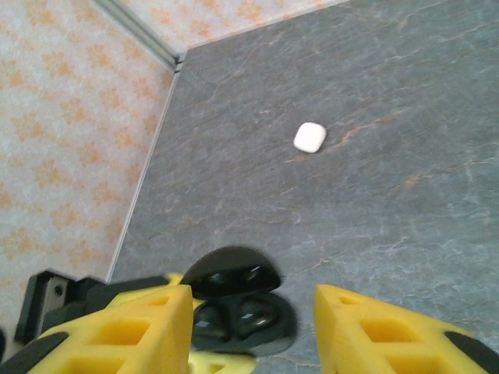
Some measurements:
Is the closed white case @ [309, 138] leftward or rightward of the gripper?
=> right
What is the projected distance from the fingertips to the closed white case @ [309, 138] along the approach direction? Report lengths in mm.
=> 380 mm forward.
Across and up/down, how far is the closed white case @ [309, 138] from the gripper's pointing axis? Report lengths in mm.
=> 87 mm right, 67 mm down.
